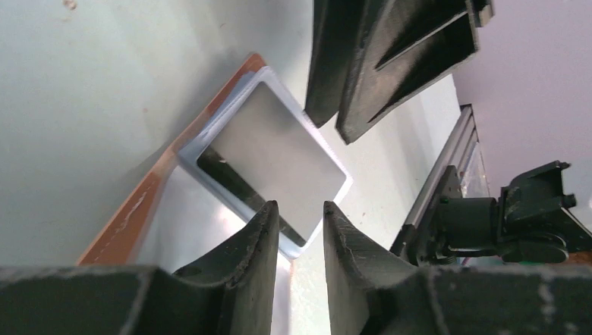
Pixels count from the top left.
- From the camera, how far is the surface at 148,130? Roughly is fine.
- The surface at 148,130 sits about 0.15 m away.
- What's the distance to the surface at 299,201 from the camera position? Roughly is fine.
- Maybe 0.20 m.
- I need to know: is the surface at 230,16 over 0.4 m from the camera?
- Nope
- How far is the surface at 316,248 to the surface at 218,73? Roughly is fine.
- Around 0.13 m.
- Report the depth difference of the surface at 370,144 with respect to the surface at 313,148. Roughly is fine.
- The surface at 370,144 sits 0.08 m further back.
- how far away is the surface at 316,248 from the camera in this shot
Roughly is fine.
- Its depth is about 0.23 m.
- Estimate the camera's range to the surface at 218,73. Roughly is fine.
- Maybe 0.18 m.
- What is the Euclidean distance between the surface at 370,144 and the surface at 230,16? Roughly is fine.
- 0.17 m
